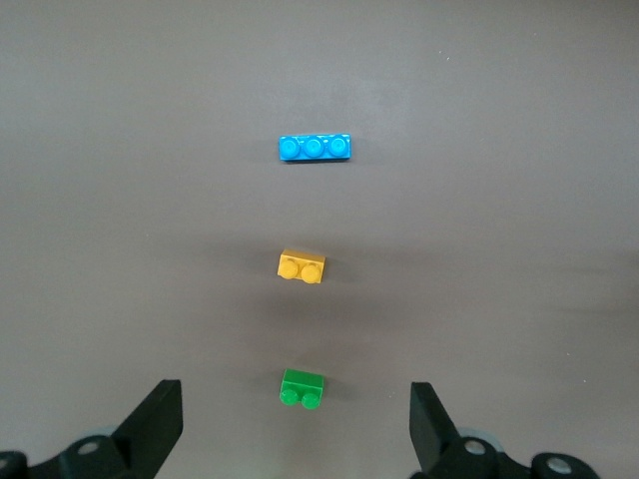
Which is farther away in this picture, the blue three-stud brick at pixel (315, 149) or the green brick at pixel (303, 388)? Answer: The green brick, it's more distant.
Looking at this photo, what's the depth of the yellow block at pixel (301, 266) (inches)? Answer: About 21.5 inches.
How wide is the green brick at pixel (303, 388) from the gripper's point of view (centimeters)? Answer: Something like 6.5 centimeters.
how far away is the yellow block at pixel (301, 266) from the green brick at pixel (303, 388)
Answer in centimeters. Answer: The distance is about 18.8 centimeters.
